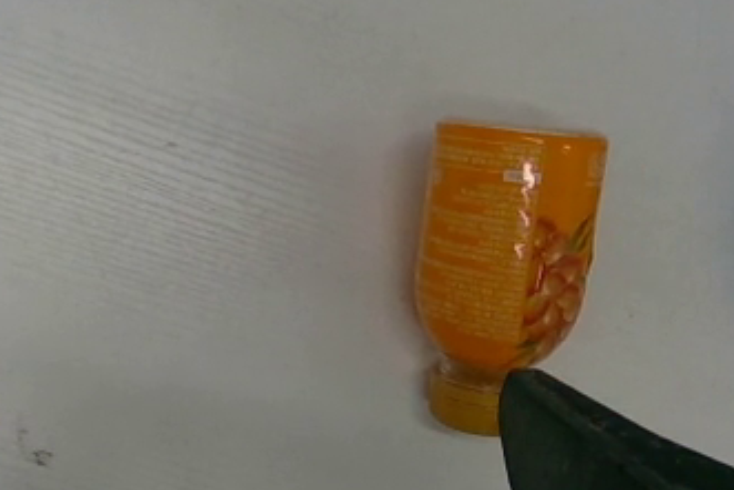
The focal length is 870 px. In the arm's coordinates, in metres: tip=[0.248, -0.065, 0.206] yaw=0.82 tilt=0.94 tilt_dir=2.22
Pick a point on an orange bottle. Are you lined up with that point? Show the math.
Orange bottle: pixel (511, 205)
Going straight down, the gripper lands at: (152, 345)
Error right in the image ≈ 0.116 m
Error up in the image ≈ 0.049 m
Image right, in the arm's axes = (cos(yaw), sin(yaw)) = (cos(0.82), sin(0.82)) = (0.682, 0.731)
Image up, in the arm's axes = (-sin(yaw), cos(yaw)) = (-0.731, 0.682)
Move = error right × image right + error up × image up = 0.116 × (0.682, 0.731) + 0.049 × (-0.731, 0.682) = (0.043, 0.118) m
Target = tip + move = (0.248, -0.065) + (0.043, 0.118) = (0.291, 0.053) m
Distance to move = √(0.043² + 0.118²) = 0.126 m
Lined up (within 0.02 m)? 0.126 ≥ 0.02, so no
